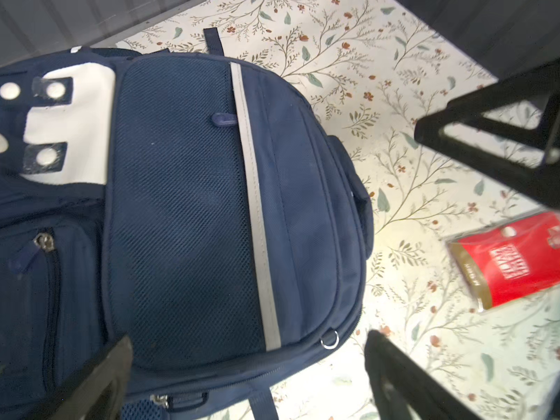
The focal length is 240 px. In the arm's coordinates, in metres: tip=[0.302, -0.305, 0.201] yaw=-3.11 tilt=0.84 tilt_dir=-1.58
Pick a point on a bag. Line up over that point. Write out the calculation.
Bag: at (139, 196)
Going straight down, the gripper lands at: (239, 332)
Gap right in the image: about -0.072 m
Gap up in the image: about 0.085 m
Image right, in the arm's axes = (cos(yaw), sin(yaw)) = (cos(-3.11), sin(-3.11)) = (-1.000, -0.032)
Image up, in the arm's axes = (-sin(yaw), cos(yaw)) = (0.032, -1.000)
Move = gap right * image right + gap up * image up = -0.072 * (-1.000, -0.032) + 0.085 * (0.032, -1.000) = (0.075, -0.083) m
Goal = tip + move = (0.302, -0.305) + (0.075, -0.083) = (0.377, -0.388) m
Distance to move = sqrt(0.075^2 + (-0.083)^2) = 0.112 m
Lined up already (within 0.02 m)? 0.112 >= 0.02, so no
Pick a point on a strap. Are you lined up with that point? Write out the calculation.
Strap: at (212, 37)
Going straight down, the gripper lands at: (239, 332)
Gap right in the image: about -0.045 m
Gap up in the image: about 0.415 m
Image right, in the arm's axes = (cos(yaw), sin(yaw)) = (cos(-3.11), sin(-3.11)) = (-1.000, -0.032)
Image up, in the arm's axes = (-sin(yaw), cos(yaw)) = (0.032, -1.000)
Move = gap right * image right + gap up * image up = -0.045 * (-1.000, -0.032) + 0.415 * (0.032, -1.000) = (0.058, -0.414) m
Goal = tip + move = (0.302, -0.305) + (0.058, -0.414) = (0.360, -0.719) m
Distance to move = sqrt(0.058^2 + (-0.414)^2) = 0.418 m
Lined up (within 0.02 m)? 0.418 >= 0.02, so no
